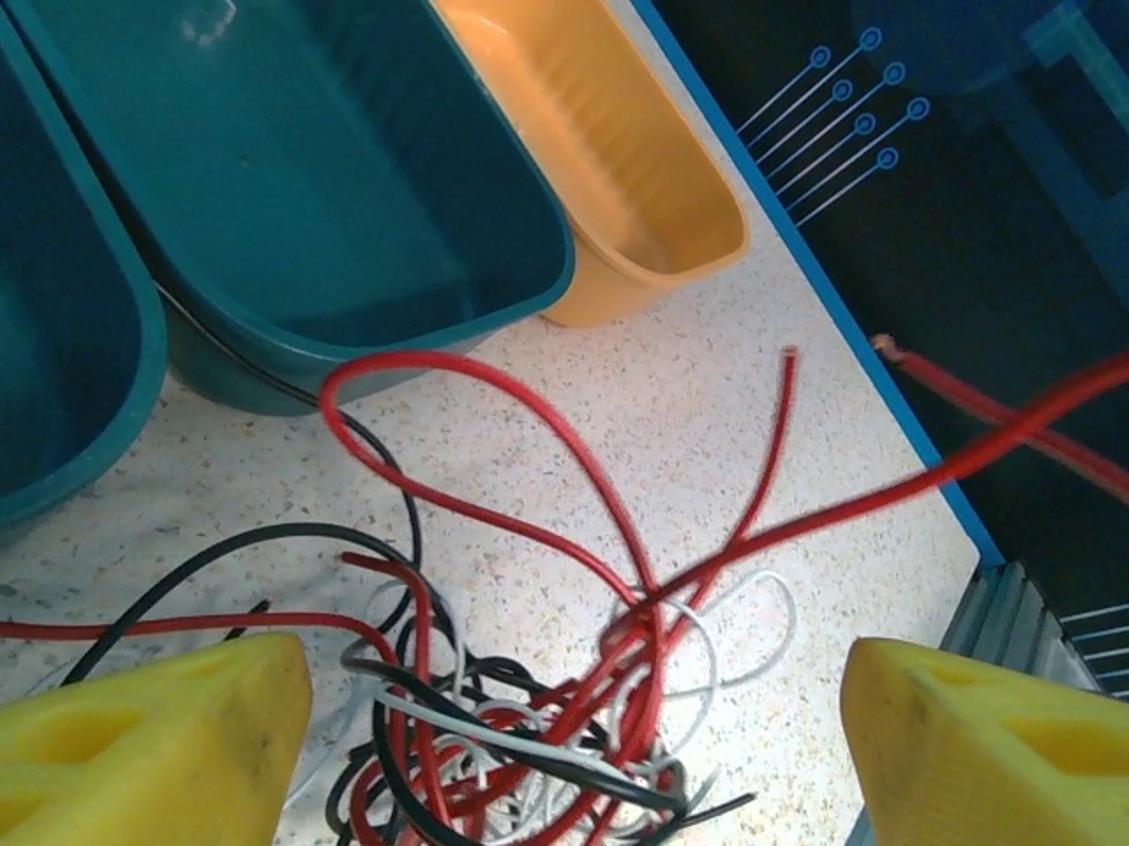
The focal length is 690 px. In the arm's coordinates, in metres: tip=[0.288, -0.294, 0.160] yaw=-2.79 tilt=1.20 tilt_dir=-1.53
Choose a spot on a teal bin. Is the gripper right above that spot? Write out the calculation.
Teal bin: at (323, 184)
Where the gripper would land: (249, 784)
Error right in the picture ~ -0.034 m (as if seen from straight overhead; perspective puts the point's pixel right of the landing spot)
Error up in the picture ~ 0.229 m
Picture right, in the arm's axes = (cos(yaw), sin(yaw)) = (cos(-2.79), sin(-2.79)) = (-0.939, -0.344)
Picture up, in the arm's axes = (-sin(yaw), cos(yaw)) = (0.344, -0.939)
Move = error right * picture right + error up * picture up = -0.034 * (-0.939, -0.344) + 0.229 * (0.344, -0.939) = (0.111, -0.203) m
Goal = tip + move = (0.288, -0.294) + (0.111, -0.203) = (0.399, -0.497) m
Length of the move = sqrt(0.111**2 + (-0.203)**2) = 0.231 m
Lined up (within 0.02 m)? 0.231 >= 0.02, so no
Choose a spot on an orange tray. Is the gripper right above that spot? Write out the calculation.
Orange tray: at (657, 215)
Where the gripper would land: (249, 784)
Error right in the picture ~ 0.153 m
Error up in the picture ~ 0.334 m
Picture right, in the arm's axes = (cos(yaw), sin(yaw)) = (cos(-2.79), sin(-2.79)) = (-0.939, -0.344)
Picture up, in the arm's axes = (-sin(yaw), cos(yaw)) = (0.344, -0.939)
Move = error right * picture right + error up * picture up = 0.153 * (-0.939, -0.344) + 0.334 * (0.344, -0.939) = (-0.029, -0.366) m
Goal = tip + move = (0.288, -0.294) + (-0.029, -0.366) = (0.259, -0.660) m
Length of the move = sqrt((-0.029)**2 + (-0.366)**2) = 0.367 m
Lined up (within 0.02 m)? 0.367 >= 0.02, so no
